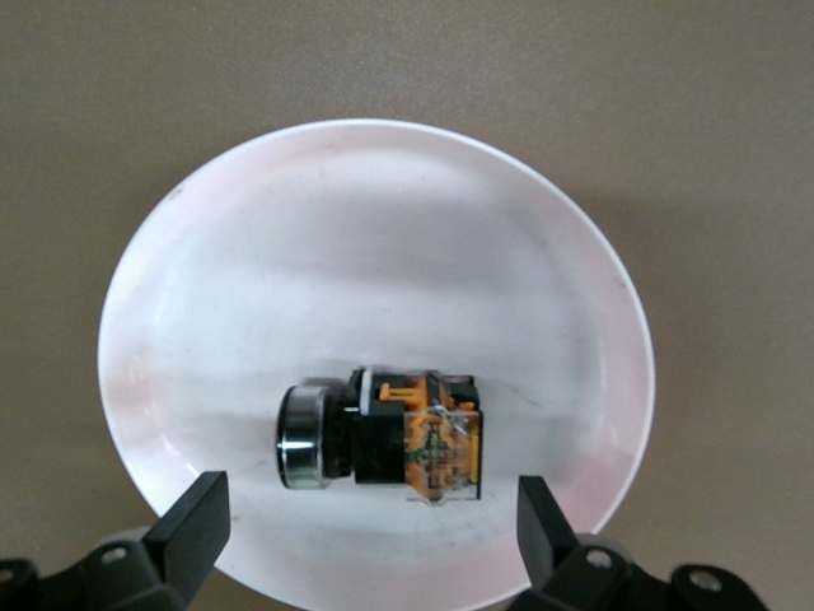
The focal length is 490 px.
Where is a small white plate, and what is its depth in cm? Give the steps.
Position in the image: (335, 247)
Edges: (99, 365), (653, 365)
Apparent size = 653 - 99 = 554 px
True size ~ 18.1 cm
Depth = focal length * true size / apparent size = 490 * 18.1 / 554 = 16.0 cm
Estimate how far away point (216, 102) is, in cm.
15.5
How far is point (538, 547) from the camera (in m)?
0.12
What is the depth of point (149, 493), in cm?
18.0
